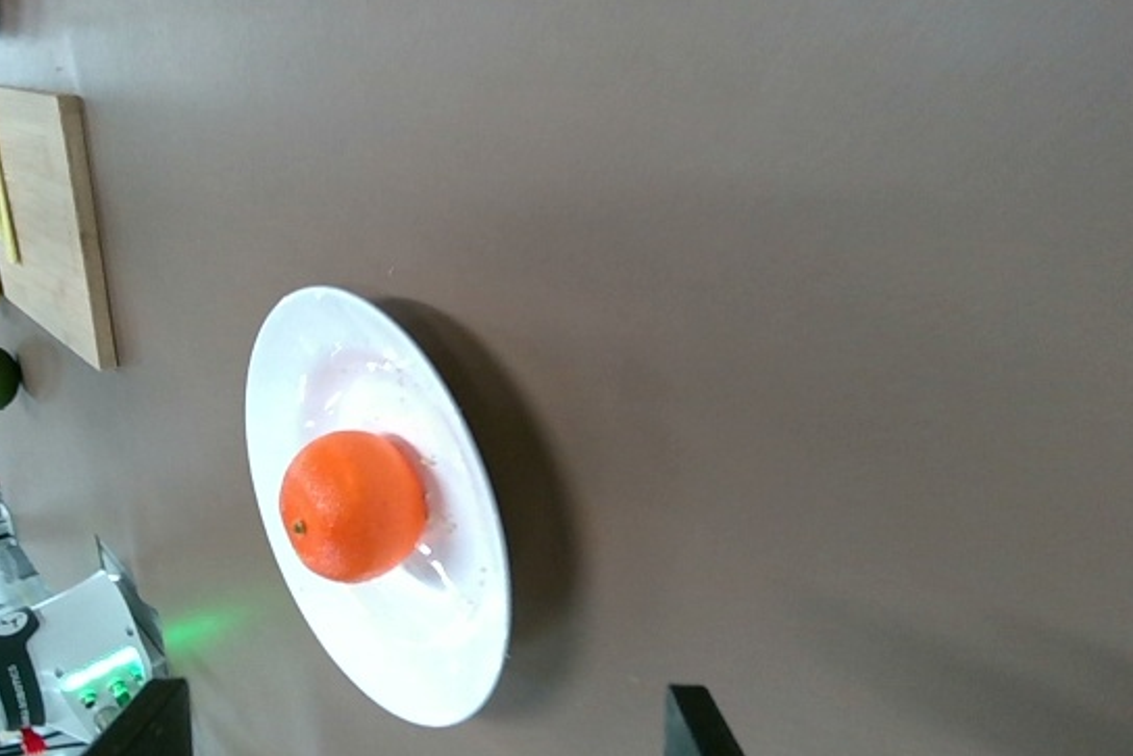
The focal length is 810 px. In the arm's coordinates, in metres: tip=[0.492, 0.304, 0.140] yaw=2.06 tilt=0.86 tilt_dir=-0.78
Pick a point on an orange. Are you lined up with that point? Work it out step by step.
Orange: pixel (350, 490)
Spot straight below the gripper: (794, 489)
Gap right in the picture ≈ -0.186 m
Gap up in the picture ≈ -0.048 m
Picture right, in the arm's axes = (cos(yaw), sin(yaw)) = (cos(2.06), sin(2.06)) = (-0.470, 0.883)
Picture up, in the arm's axes = (-sin(yaw), cos(yaw)) = (-0.883, -0.470)
Move = gap right * picture right + gap up * picture up = -0.186 * (-0.470, 0.883) + (-0.048) * (-0.883, -0.470) = (0.130, -0.142) m
Target = tip + move = (0.492, 0.304) + (0.130, -0.142) = (0.622, 0.162) m
Distance to move = sqrt(0.130^2 + (-0.142)^2) = 0.193 m
Lined up (within 0.02 m)? 0.193 >= 0.02, so no
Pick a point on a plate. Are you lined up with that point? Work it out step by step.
Plate: pixel (421, 634)
Spot straight below the gripper: (794, 489)
Gap right in the picture ≈ -0.180 m
Gap up in the picture ≈ -0.139 m
Picture right, in the arm's axes = (cos(yaw), sin(yaw)) = (cos(2.06), sin(2.06)) = (-0.470, 0.883)
Picture up, in the arm's axes = (-sin(yaw), cos(yaw)) = (-0.883, -0.470)
Move = gap right * picture right + gap up * picture up = -0.180 * (-0.470, 0.883) + (-0.139) * (-0.883, -0.470) = (0.207, -0.094) m
Target = tip + move = (0.492, 0.304) + (0.207, -0.094) = (0.699, 0.210) m
Distance to move = sqrt(0.207^2 + (-0.094)^2) = 0.227 m
Lined up (within 0.02 m)? 0.227 >= 0.02, so no
